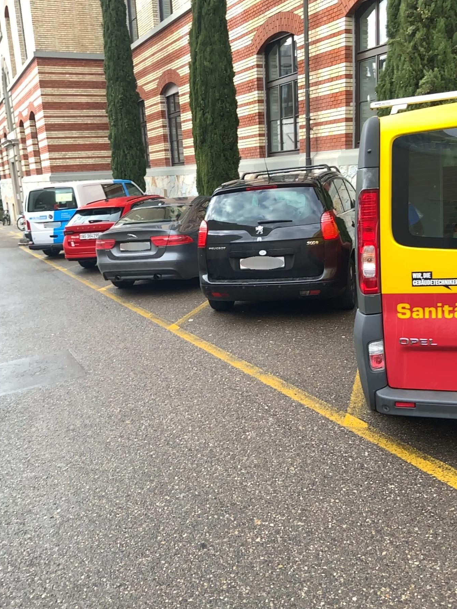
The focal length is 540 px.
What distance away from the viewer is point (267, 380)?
432 centimetres

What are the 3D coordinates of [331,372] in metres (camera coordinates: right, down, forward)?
(0.83, 0.55, 4.37)

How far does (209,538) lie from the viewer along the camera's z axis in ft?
8.16

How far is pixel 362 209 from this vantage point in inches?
115

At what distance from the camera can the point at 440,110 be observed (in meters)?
2.80

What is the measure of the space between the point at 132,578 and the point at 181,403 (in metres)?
1.80

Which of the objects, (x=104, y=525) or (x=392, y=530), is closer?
(x=392, y=530)

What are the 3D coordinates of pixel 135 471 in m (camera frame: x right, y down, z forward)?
(-0.54, 0.96, 3.12)

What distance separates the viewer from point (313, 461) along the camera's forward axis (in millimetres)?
3051

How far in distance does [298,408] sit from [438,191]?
1.76 m

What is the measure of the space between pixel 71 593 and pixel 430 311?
2148 millimetres

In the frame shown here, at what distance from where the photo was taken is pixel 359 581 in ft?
7.05

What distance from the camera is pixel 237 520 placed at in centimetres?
260

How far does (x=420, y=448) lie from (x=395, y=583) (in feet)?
3.54

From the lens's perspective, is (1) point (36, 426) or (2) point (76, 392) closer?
(1) point (36, 426)

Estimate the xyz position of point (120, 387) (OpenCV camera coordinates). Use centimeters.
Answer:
(-87, 67, 437)

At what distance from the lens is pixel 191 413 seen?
3850 mm

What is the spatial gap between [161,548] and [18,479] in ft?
3.74

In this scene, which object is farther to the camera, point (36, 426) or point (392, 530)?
point (36, 426)

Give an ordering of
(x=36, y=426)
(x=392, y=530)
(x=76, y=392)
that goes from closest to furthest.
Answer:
(x=392, y=530), (x=36, y=426), (x=76, y=392)

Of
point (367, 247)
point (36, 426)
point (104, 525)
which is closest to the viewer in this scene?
point (104, 525)

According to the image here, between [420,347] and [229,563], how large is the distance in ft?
4.83

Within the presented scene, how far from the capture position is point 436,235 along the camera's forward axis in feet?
9.07
